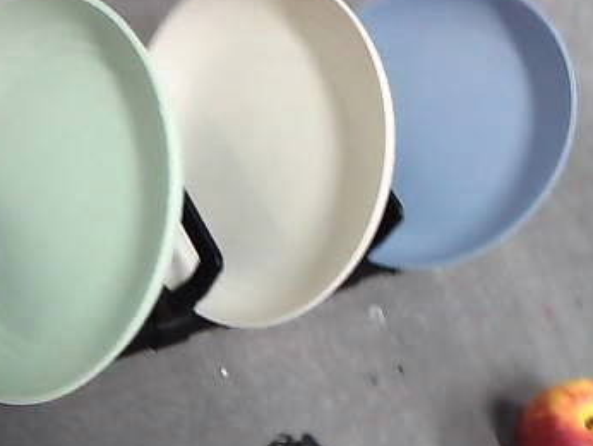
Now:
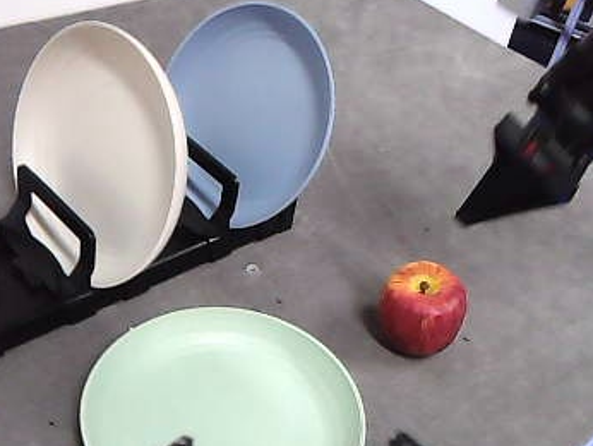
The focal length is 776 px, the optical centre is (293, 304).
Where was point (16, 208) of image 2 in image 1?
hidden
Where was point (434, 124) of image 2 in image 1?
out of view
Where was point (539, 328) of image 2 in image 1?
out of view
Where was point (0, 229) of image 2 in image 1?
hidden
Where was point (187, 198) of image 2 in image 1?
hidden
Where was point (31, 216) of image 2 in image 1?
hidden
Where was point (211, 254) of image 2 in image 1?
hidden
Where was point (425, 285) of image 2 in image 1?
out of view
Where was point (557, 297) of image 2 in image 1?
out of view
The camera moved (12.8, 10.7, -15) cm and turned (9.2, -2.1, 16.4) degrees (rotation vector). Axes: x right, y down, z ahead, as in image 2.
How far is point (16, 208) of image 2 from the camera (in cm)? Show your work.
Same point in image 1: hidden, so can't triangulate
Estimated depth ≈ 63.8 cm
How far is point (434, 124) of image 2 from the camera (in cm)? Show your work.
Same point in image 1: out of view, so can't triangulate
Estimated depth ≈ 92.6 cm
